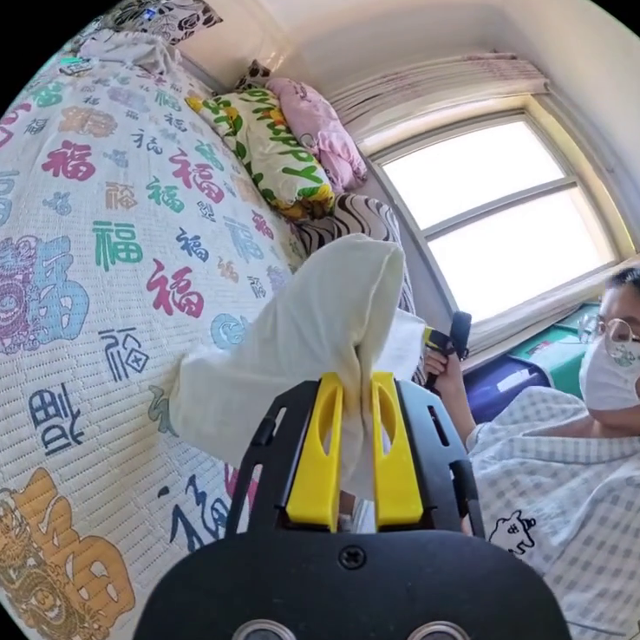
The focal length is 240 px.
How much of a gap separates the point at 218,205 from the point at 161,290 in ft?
1.234

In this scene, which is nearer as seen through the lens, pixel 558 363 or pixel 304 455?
pixel 304 455

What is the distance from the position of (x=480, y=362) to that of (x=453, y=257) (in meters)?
0.721

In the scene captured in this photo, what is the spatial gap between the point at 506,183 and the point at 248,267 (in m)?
1.706

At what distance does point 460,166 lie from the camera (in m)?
1.344

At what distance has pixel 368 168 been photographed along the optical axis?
139.9cm

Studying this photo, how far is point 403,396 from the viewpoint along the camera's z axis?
0.304ft

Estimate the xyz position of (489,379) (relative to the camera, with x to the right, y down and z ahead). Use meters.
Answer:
(0.716, 0.229, 0.845)

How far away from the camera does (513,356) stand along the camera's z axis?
32.59 inches

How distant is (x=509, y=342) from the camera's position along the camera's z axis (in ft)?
2.992

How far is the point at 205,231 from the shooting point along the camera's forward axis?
52.3 cm

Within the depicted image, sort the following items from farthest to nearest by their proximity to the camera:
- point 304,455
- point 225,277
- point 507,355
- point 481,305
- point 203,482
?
point 481,305 → point 507,355 → point 225,277 → point 203,482 → point 304,455

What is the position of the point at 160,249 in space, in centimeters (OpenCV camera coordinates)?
(-28.3, -13.4, 38.6)

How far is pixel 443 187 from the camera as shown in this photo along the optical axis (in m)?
1.390

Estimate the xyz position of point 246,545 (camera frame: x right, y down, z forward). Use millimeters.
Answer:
(-20, 52, 41)

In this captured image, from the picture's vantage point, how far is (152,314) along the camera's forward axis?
32.2cm

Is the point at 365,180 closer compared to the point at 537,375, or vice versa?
the point at 537,375

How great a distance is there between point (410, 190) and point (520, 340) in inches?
46.72

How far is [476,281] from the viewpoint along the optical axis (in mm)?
1283

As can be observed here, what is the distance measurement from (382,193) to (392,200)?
0.252ft

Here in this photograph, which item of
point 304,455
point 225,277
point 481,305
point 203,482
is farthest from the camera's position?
point 481,305

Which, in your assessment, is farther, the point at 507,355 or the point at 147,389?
the point at 507,355

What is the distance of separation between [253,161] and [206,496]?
1158mm
